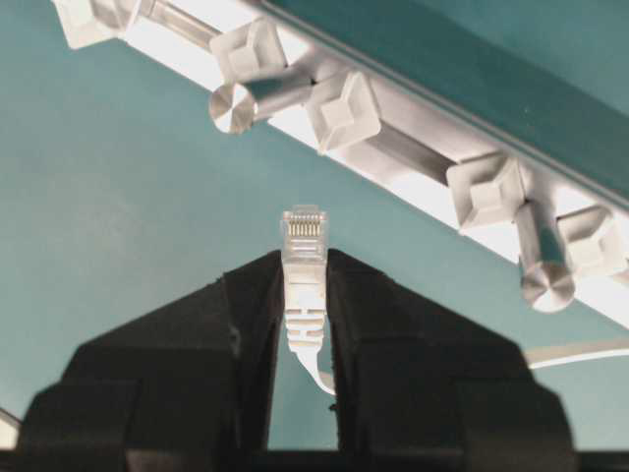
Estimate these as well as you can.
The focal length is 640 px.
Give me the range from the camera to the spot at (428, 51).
0.210 meters.
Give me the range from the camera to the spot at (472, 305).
0.232 meters.
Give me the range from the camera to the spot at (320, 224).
0.155 meters.
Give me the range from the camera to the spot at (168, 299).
0.267 meters.
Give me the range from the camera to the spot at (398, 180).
0.197 meters.
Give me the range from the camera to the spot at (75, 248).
0.273 meters.
